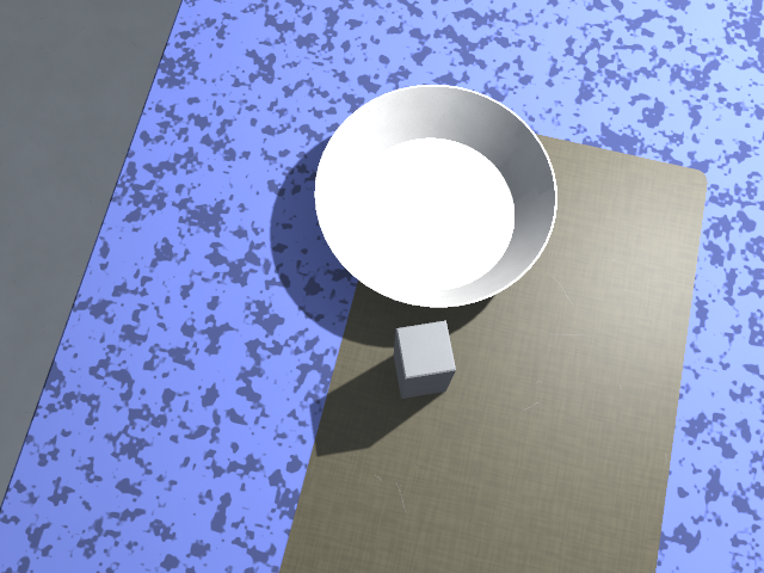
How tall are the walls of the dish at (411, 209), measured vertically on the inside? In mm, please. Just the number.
33

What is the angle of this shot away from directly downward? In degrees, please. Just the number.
17

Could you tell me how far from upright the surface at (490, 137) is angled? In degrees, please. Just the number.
30

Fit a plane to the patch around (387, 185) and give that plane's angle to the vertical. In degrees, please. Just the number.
90

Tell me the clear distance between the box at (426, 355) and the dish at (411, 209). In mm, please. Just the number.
15

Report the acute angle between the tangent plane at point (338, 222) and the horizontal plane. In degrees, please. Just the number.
60

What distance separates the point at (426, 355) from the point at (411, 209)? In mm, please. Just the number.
125

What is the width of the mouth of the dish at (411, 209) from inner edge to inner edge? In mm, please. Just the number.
144

